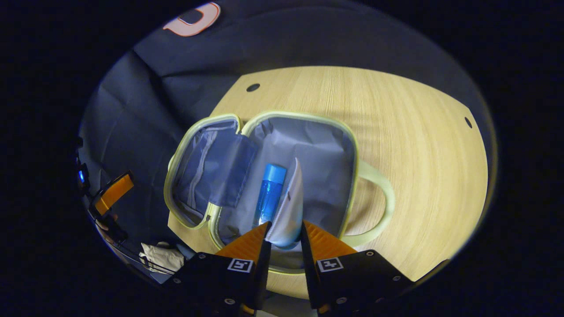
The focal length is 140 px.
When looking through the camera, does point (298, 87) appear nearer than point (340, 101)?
No

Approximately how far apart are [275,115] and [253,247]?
26.5cm

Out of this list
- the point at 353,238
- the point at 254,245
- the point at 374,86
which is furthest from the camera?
the point at 374,86

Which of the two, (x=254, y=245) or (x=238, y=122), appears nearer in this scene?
(x=254, y=245)

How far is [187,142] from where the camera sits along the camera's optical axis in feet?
1.103

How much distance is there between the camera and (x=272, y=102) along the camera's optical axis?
395 millimetres

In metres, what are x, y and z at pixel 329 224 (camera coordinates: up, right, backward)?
(-0.120, 0.079, -0.213)

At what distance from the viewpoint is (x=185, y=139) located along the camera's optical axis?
0.330m

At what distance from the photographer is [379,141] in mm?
257

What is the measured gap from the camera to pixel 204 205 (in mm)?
279

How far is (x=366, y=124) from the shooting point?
0.280 metres

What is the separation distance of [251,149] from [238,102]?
0.933 ft

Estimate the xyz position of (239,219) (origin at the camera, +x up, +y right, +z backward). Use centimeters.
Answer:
(-13.3, -9.0, -26.3)

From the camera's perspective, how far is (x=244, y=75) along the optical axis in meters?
0.525

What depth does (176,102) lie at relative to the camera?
537 mm

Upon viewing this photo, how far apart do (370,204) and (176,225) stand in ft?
1.801

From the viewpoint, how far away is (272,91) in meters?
0.414

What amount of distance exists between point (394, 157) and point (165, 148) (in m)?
1.040

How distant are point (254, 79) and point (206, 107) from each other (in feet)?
1.152

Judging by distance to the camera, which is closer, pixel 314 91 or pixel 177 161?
pixel 177 161

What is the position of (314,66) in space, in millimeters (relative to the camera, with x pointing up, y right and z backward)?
(410, 117, -402)

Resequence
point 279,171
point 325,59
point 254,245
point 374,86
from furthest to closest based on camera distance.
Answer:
point 325,59 > point 374,86 > point 279,171 > point 254,245

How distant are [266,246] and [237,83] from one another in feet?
2.183
